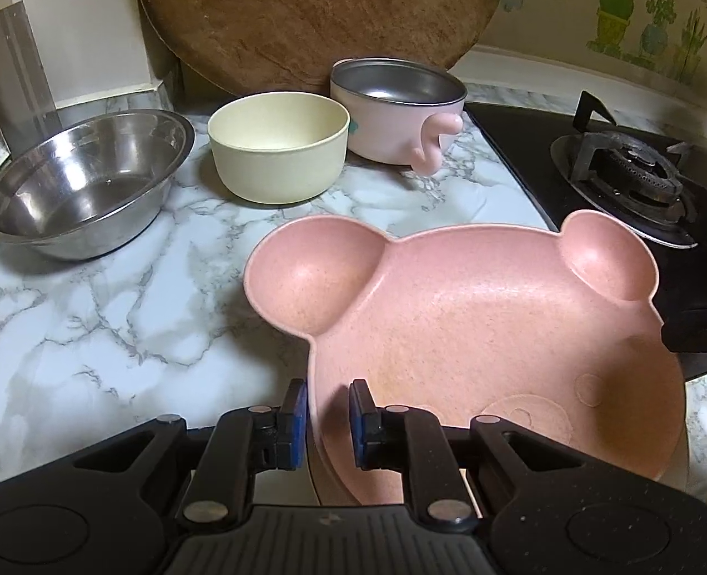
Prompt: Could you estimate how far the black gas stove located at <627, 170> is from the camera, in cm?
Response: About 33.9 centimetres

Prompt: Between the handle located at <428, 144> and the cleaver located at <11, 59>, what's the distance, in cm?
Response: About 40.3 centimetres

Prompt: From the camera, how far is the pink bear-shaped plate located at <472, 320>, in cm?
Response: About 20.6 centimetres

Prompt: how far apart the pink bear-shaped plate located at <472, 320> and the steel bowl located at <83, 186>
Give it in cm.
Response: About 34.2 centimetres

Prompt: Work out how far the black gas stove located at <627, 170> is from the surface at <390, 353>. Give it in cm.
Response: About 33.4 centimetres

